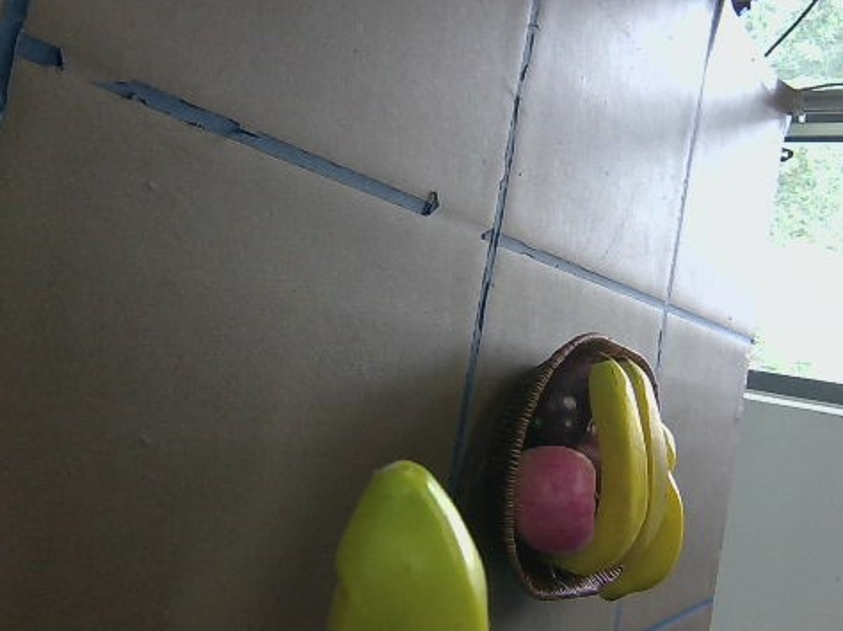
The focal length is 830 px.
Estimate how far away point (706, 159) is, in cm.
103.0
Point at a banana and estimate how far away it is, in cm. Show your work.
Position in the image: (623, 505)
Edge pixels: (591, 573), (630, 383)
Apparent span = sqrt((630 - 591)**2 + (573 - 383)**2) = 194 px
Real span ~ 15.5 cm
Distance = focal length * real span / apparent span = 830 * 15.5 / 194 = 66.3 cm
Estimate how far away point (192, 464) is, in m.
0.432
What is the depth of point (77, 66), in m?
0.361
